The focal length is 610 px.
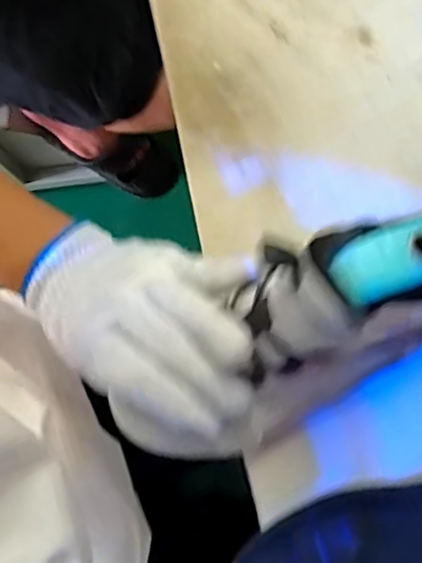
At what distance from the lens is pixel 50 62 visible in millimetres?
630

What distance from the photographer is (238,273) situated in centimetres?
35.7

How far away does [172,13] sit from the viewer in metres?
0.472

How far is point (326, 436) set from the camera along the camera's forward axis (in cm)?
39.6

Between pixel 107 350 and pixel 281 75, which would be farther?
pixel 281 75

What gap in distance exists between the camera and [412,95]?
1.401ft

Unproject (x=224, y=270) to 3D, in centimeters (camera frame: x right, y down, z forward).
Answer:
(0.9, -0.8, 36.4)

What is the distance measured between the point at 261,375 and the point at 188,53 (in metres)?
0.257

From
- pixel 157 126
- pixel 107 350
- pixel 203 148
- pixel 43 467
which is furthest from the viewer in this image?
pixel 157 126

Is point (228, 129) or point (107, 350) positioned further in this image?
point (228, 129)

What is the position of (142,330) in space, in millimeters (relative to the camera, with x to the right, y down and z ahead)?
(-36, 25, 359)

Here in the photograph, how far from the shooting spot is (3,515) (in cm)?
37.6

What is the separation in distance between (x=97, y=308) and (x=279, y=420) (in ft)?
0.408

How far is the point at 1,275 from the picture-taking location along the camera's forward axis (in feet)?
1.435

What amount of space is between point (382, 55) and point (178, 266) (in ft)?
0.745

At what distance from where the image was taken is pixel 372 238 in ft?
0.965

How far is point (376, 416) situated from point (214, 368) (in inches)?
4.84

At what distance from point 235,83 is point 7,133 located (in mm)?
757

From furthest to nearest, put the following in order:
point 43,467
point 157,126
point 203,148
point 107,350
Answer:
point 157,126, point 203,148, point 43,467, point 107,350

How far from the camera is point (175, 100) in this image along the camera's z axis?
459mm

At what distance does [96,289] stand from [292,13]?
10.32 inches

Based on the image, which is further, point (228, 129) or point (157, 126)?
point (157, 126)

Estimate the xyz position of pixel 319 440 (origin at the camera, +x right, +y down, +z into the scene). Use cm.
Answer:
(7.0, 9.7, 39.8)
